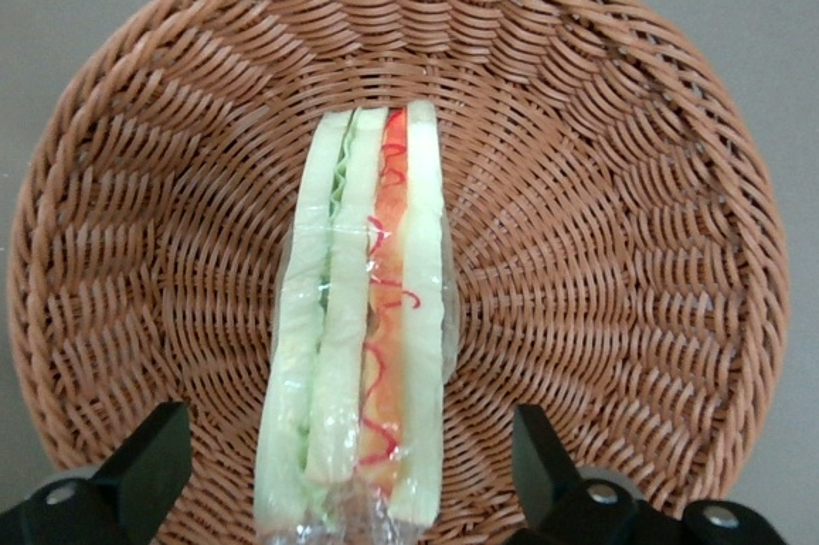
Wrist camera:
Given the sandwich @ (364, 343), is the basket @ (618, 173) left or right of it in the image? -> Right.
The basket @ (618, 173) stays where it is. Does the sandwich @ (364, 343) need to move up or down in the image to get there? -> Up.
